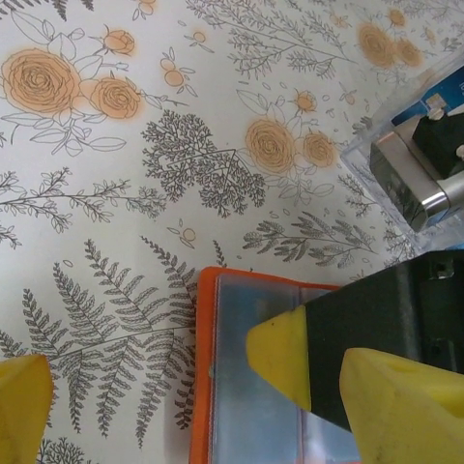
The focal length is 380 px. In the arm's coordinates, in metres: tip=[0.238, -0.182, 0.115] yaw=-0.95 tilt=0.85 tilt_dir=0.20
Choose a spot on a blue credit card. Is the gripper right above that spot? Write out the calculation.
Blue credit card: pixel (463, 84)
Where the gripper would land: (109, 361)
Offset right in the image ≈ 0.196 m
Offset up in the image ≈ 0.160 m
Image right, in the arm's axes = (cos(yaw), sin(yaw)) = (cos(-0.95), sin(-0.95)) = (0.582, -0.813)
Image up, in the arm's axes = (-sin(yaw), cos(yaw)) = (0.813, 0.582)
Move = offset right × image right + offset up × image up = 0.196 × (0.582, -0.813) + 0.160 × (0.813, 0.582) = (0.244, -0.066) m
Target = tip + move = (0.238, -0.182) + (0.244, -0.066) = (0.482, -0.248) m
Length of the move = √(0.244² + (-0.066)²) = 0.253 m
Lined up (within 0.02 m)? 0.253 ≥ 0.02, so no
